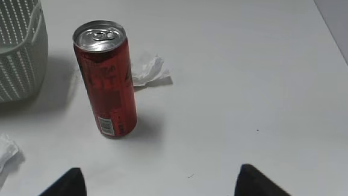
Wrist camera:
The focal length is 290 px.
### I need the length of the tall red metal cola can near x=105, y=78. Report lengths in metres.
0.148 m

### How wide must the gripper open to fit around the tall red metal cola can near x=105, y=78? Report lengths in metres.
0.053 m

